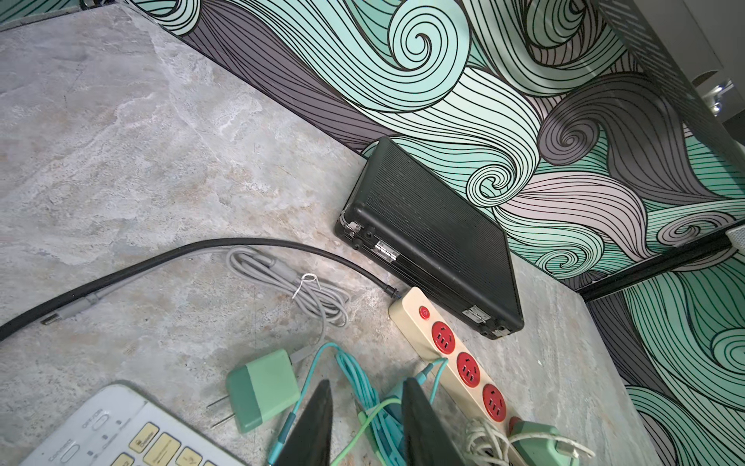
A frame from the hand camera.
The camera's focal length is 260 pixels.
If you set aside whichever of the cream power strip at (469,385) and the green charger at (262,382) is farther from the camera, is the green charger what remains? Return JSON. -> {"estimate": "yes"}
If columns are counted from the image's right edge, is the green charger's column number minus the cream power strip's negative or positive? Return JSON. -> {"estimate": "positive"}
If this image were projected onto a thin screen and watched from in front of the screen, would the green charger appear to the left or right of the cream power strip? Return JSON. -> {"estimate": "left"}
